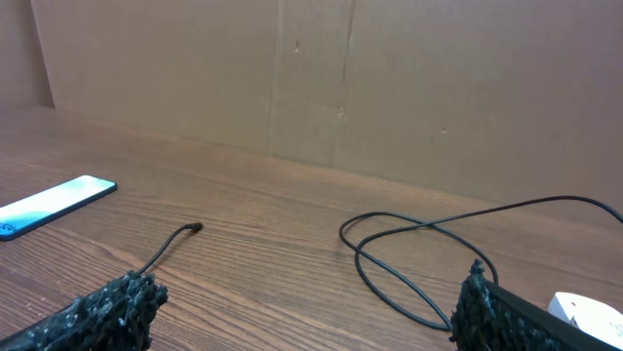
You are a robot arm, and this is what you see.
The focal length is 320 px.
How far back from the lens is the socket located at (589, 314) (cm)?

In camera coordinates, the socket located at (589, 314) has a depth of 31.1 centimetres.

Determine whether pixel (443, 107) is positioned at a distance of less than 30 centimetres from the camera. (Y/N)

N

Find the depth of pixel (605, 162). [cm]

In this image, the depth of pixel (605, 162) is roughly 50.3 centimetres.

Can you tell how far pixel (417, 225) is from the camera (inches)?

The camera is separated from pixel (417, 225) by 18.9 inches.

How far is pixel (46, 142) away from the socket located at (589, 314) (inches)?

The real-world distance between pixel (46, 142) and the socket located at (589, 314) is approximately 36.5 inches.

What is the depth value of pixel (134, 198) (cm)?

Looking through the camera, pixel (134, 198) is about 49.1 centimetres away.

